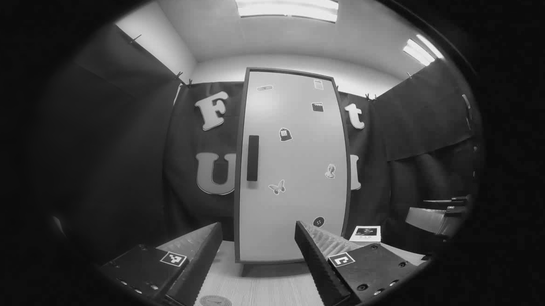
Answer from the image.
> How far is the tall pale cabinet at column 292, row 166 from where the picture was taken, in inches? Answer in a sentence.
I'd estimate 16.9 inches.
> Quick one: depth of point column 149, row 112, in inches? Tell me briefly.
Close to 25.7 inches.
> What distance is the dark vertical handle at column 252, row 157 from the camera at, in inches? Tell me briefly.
Roughly 16.1 inches.
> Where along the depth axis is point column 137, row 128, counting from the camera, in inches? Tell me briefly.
Depth: 23.0 inches.
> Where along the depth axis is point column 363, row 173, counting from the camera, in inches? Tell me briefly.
Estimated at 35.8 inches.
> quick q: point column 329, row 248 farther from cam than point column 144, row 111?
No
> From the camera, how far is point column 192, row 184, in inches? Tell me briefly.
31.7 inches, roughly.
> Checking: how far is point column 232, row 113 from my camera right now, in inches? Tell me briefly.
Depth: 37.5 inches.
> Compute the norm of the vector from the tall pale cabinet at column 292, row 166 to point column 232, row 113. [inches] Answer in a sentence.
It comes to 28.0 inches.
